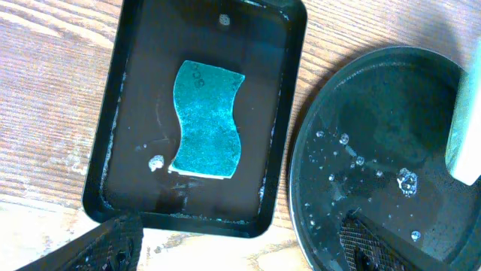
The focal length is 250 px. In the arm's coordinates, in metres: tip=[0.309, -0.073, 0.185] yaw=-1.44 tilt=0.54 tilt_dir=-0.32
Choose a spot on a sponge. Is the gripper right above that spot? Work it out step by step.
Sponge: at (207, 83)
Where the gripper would land: (199, 169)
Offset right in the image ≈ 0.009 m
Offset up in the image ≈ 0.098 m
Image right, in the arm's axes = (cos(yaw), sin(yaw)) = (cos(-1.44), sin(-1.44)) = (0.130, -0.991)
Image up, in the arm's axes = (-sin(yaw), cos(yaw)) = (0.991, 0.130)
Move = offset right * image right + offset up * image up = 0.009 * (0.130, -0.991) + 0.098 * (0.991, 0.130) = (0.098, 0.004) m
Target = tip + move = (0.309, -0.073) + (0.098, 0.004) = (0.407, -0.069) m
Distance to move = sqrt(0.098^2 + 0.004^2) = 0.098 m
Lined up (within 0.02 m)? 0.098 >= 0.02, so no
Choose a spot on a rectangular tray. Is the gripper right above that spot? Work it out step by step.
Rectangular tray: at (173, 32)
Where the gripper would land: (199, 169)
Offset right in the image ≈ -0.030 m
Offset up in the image ≈ 0.153 m
Image right, in the arm's axes = (cos(yaw), sin(yaw)) = (cos(-1.44), sin(-1.44)) = (0.130, -0.991)
Image up, in the arm's axes = (-sin(yaw), cos(yaw)) = (0.991, 0.130)
Move = offset right * image right + offset up * image up = -0.030 * (0.130, -0.991) + 0.153 * (0.991, 0.130) = (0.148, 0.050) m
Target = tip + move = (0.309, -0.073) + (0.148, 0.050) = (0.457, -0.023) m
Distance to move = sqrt(0.148^2 + 0.050^2) = 0.156 m
Lined up (within 0.02 m)? 0.156 >= 0.02, so no
